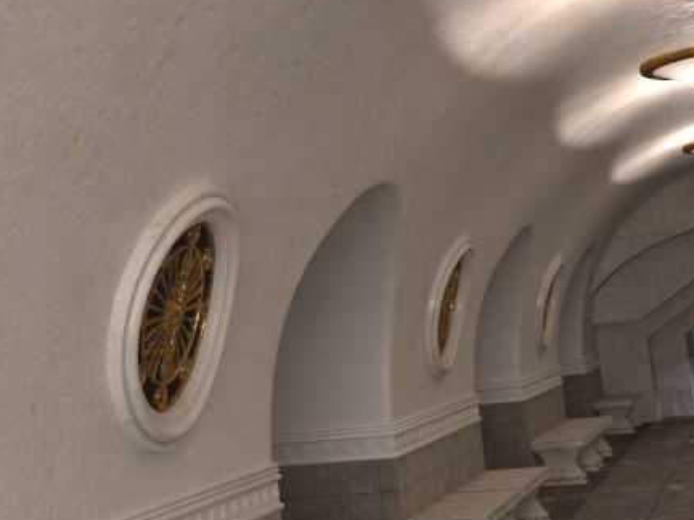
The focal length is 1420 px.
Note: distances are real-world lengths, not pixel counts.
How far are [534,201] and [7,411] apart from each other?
981 centimetres

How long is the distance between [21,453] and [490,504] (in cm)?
640

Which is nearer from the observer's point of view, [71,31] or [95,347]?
[71,31]

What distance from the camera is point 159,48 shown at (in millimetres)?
5351

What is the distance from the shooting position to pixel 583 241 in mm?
19627

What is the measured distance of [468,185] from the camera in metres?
11.4

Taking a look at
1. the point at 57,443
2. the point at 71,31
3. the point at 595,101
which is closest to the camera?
the point at 71,31

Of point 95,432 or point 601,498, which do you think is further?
point 601,498

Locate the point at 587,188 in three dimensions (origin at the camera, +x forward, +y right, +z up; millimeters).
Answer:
(16809, 2804, 845)

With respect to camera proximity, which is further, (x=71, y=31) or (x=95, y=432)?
(x=95, y=432)

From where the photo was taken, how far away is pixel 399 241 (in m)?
10.2

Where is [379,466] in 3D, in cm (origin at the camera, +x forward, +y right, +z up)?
(1071, 24, -152)

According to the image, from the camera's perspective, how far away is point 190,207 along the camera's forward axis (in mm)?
6228

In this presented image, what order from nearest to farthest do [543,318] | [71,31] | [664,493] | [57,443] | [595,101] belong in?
[71,31] → [57,443] → [595,101] → [664,493] → [543,318]

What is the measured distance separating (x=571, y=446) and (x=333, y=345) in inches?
248

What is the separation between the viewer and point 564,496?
15345 millimetres

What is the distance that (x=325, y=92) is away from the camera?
23.7 ft

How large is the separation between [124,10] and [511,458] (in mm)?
12248

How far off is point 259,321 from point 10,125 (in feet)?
10.6

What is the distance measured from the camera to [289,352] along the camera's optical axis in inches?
428

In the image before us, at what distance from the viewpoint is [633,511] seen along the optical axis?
13763mm

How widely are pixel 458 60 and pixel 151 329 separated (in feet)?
10.4

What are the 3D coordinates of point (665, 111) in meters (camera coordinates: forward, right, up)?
(15.14, 3.36, 1.57)
